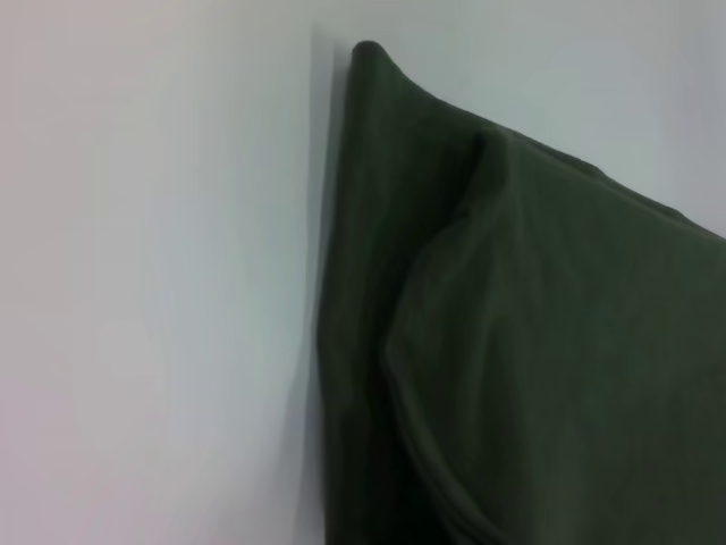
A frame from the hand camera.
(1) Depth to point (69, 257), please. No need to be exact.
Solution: About 0.18 meters.
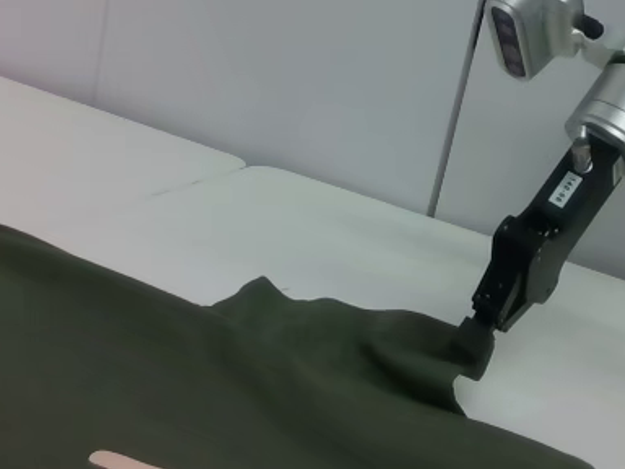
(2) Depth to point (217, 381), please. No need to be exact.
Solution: About 0.52 meters.
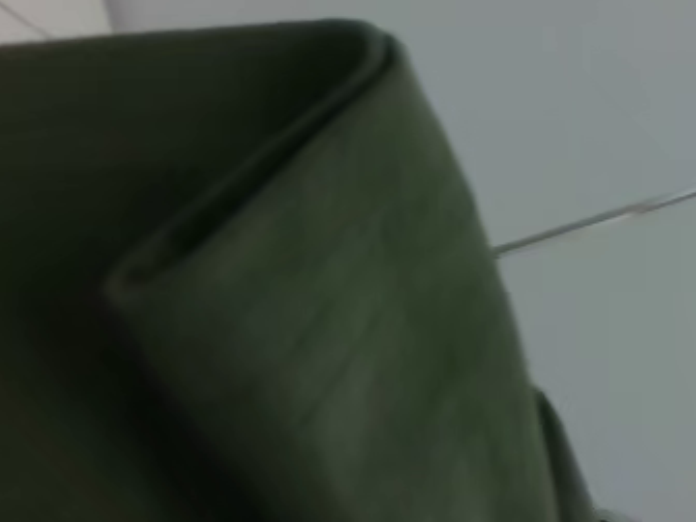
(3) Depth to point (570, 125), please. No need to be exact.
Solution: About 0.72 meters.
